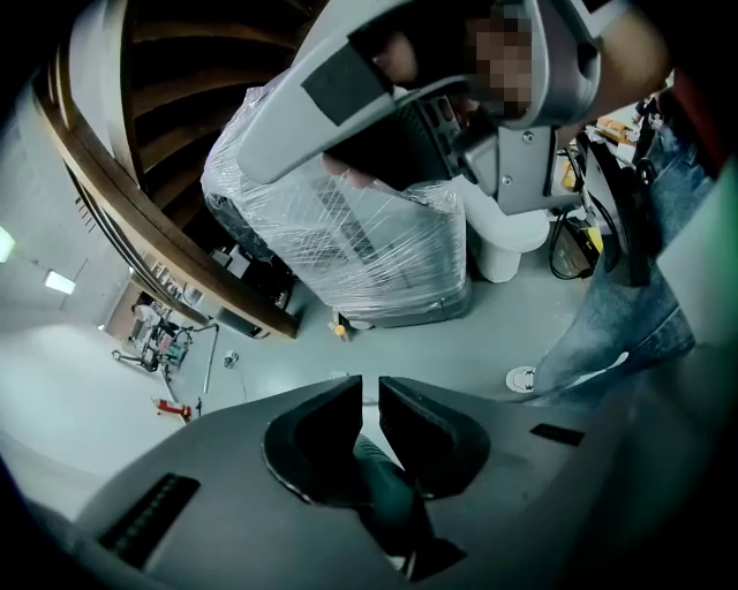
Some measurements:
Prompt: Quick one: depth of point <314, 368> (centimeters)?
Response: Roughly 118.9 centimetres

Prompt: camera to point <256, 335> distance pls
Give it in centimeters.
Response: Roughly 148.5 centimetres

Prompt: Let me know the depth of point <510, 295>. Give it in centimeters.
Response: Roughly 90.8 centimetres

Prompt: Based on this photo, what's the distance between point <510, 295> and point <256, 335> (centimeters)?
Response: Roughly 207.2 centimetres

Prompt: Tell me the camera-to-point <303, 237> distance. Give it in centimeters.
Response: Roughly 55.1 centimetres

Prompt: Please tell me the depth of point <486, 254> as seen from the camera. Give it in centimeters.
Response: Roughly 91.3 centimetres

